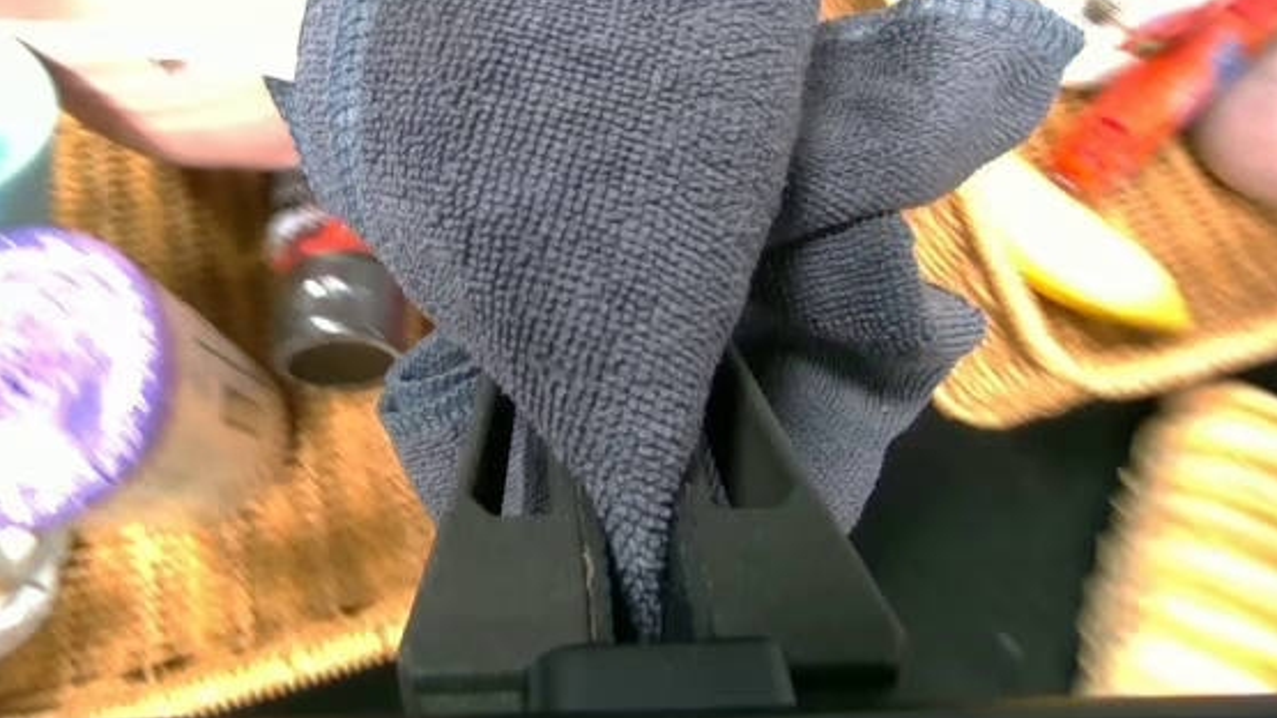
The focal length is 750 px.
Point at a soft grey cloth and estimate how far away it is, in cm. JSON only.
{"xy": [557, 134], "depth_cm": 8.2}
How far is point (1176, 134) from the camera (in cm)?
32.4
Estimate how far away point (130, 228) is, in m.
0.290
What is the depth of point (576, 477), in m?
0.083
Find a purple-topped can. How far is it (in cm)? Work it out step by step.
Position in the image: (72, 403)
Opposite edges: (78, 233), (78, 521)
Apparent span = 521 - 233 = 288 px
Real span ≈ 6.3 cm
Depth = focal length * real span / apparent span = 750 * 6.3 / 288 = 16.4 cm
